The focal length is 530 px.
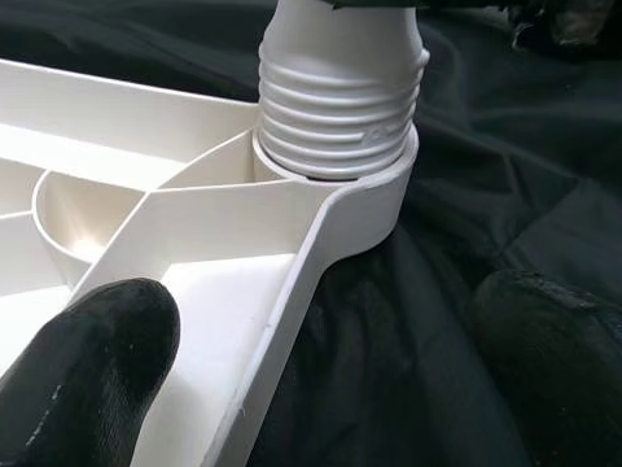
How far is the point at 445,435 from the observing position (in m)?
0.143

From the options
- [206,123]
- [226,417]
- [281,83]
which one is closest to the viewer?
[226,417]

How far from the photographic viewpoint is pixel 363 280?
0.181 m

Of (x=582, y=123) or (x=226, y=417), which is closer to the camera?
(x=226, y=417)

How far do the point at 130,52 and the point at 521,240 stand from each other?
214 mm

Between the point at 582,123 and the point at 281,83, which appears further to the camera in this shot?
the point at 582,123

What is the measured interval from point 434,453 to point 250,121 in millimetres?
132

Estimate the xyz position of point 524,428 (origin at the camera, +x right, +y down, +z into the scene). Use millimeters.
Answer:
(34, 31, 84)

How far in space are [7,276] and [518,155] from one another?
8.01 inches

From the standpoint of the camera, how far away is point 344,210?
0.168 m

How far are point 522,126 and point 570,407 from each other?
20.5 cm

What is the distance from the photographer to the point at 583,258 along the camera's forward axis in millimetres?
193

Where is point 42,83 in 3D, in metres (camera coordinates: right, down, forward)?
(-0.114, -0.063, 0.219)

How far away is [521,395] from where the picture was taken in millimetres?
84

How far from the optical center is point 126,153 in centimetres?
22.4

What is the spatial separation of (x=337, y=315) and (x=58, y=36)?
23.1cm

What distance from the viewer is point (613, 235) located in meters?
0.204

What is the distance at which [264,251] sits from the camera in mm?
177

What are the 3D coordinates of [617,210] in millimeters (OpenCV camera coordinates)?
(120, -9, 215)

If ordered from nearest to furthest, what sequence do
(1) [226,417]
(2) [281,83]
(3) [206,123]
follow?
(1) [226,417], (2) [281,83], (3) [206,123]

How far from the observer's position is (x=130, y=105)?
0.215 meters

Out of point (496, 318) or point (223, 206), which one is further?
point (223, 206)
